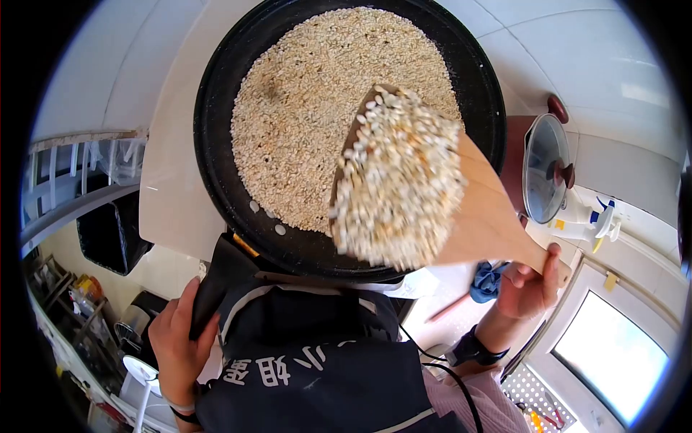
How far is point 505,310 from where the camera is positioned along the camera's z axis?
209 millimetres

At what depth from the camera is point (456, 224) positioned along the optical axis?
0.125 meters

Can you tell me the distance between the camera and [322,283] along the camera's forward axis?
328mm

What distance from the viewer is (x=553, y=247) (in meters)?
0.161

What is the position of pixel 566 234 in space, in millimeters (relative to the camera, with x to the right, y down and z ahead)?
(562, 32, 398)

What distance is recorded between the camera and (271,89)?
0.183 m

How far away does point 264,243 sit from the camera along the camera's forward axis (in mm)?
196

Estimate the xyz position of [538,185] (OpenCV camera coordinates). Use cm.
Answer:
(41.0, -8.4, 37.6)

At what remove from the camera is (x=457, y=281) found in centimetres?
52.8

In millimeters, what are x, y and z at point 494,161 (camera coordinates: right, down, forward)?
(167, -75, 229)

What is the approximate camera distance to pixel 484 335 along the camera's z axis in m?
0.246

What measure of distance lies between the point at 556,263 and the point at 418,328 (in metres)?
0.455

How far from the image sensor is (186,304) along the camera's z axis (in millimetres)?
160
